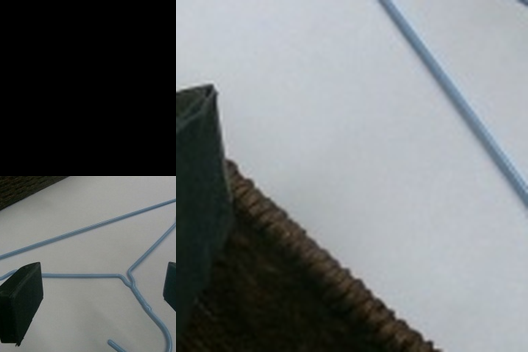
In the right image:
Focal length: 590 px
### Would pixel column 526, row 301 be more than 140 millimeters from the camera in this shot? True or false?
true

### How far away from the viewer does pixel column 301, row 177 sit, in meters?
0.278 meters

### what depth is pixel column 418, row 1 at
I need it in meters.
0.359 meters

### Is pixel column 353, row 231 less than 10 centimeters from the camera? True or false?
false

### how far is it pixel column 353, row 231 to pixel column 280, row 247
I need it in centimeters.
13.6 centimeters

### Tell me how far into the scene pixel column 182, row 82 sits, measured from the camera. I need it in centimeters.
30.2 centimeters

